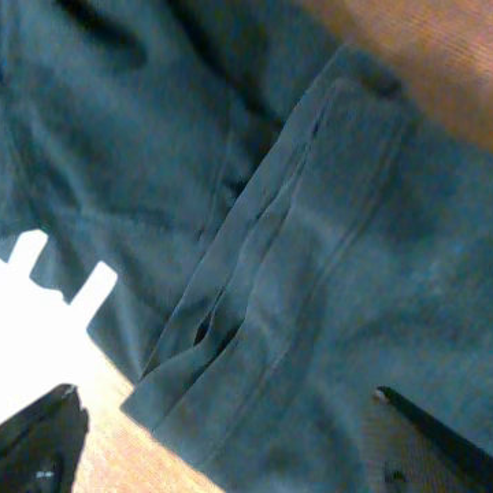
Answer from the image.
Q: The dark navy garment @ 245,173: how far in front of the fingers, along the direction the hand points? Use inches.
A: About 4.1 inches
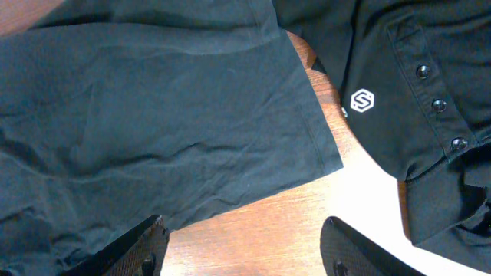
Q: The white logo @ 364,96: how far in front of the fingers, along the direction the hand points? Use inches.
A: About 7.0 inches
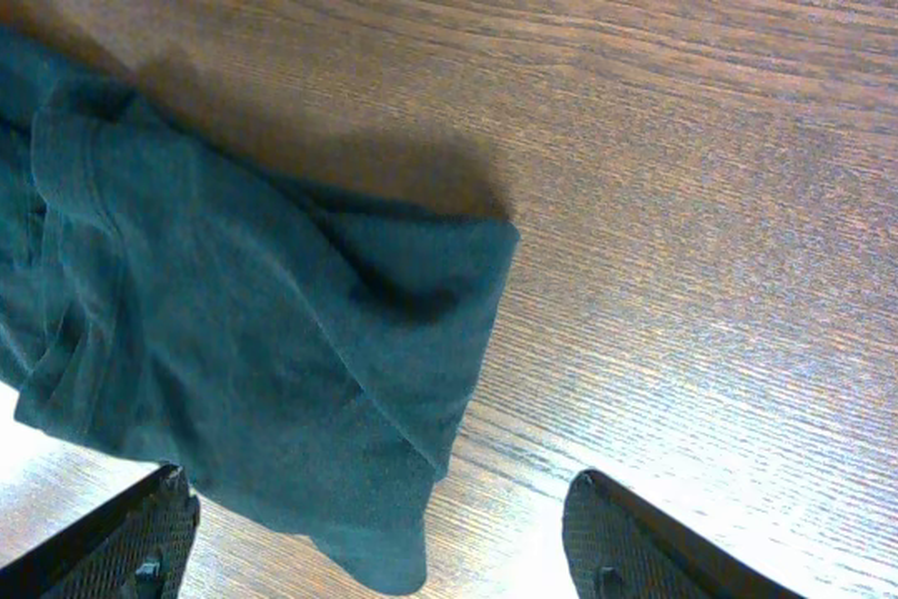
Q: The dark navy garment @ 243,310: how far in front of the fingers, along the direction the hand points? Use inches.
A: About 5.6 inches
